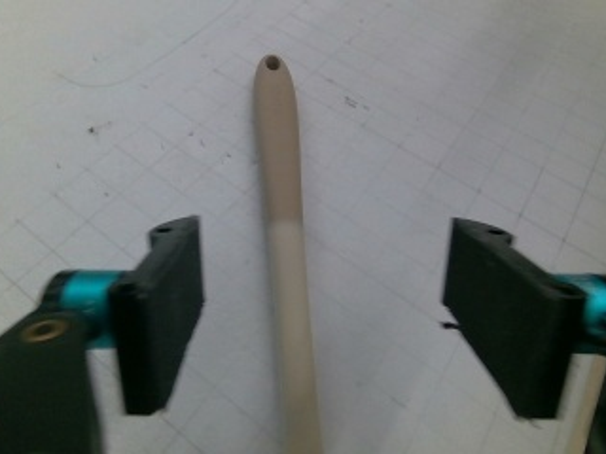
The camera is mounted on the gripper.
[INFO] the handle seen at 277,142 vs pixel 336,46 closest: the handle seen at 277,142
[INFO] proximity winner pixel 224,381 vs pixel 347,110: pixel 224,381
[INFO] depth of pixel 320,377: 16.5 cm
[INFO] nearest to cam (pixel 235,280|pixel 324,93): pixel 235,280
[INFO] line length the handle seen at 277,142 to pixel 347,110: 5.6 cm
